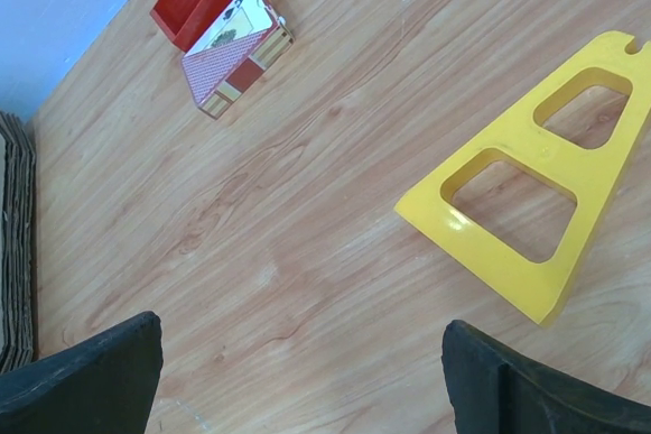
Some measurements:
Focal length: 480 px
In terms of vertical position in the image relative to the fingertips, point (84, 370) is further down.
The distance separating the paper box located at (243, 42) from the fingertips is 0.287 metres.
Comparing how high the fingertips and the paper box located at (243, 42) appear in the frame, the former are lower.
